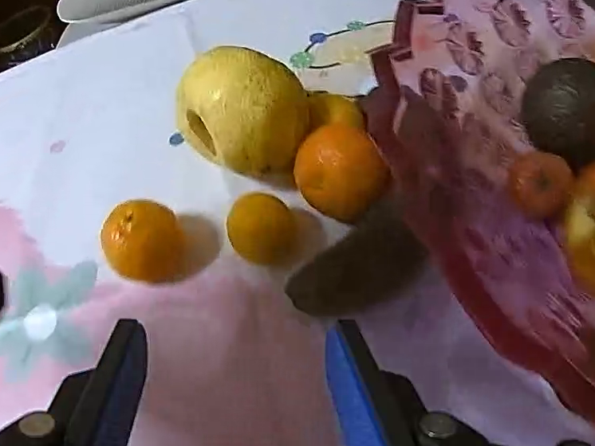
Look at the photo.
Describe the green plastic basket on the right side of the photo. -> The basket on the right is red or pink rather than green, with cut-out patterns in its side.
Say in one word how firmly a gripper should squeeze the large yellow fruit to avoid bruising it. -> Gently
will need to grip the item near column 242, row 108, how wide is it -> about 6.7 cm
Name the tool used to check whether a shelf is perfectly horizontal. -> A spirit level
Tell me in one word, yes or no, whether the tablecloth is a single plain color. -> No
